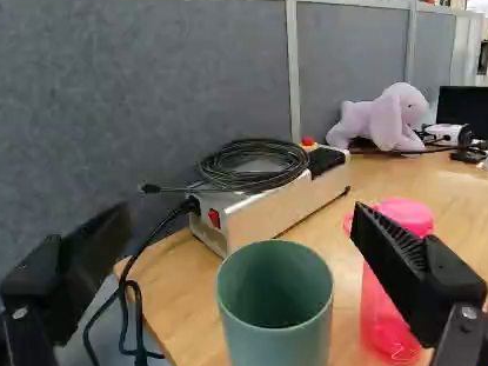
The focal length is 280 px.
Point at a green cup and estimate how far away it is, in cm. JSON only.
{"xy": [274, 286], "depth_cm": 25.5}
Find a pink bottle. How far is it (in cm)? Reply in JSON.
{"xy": [385, 330], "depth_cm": 28.3}
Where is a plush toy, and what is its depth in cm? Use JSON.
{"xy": [381, 120], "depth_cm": 77.0}
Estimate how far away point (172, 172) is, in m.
0.57
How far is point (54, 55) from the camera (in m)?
0.41
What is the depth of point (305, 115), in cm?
83.7
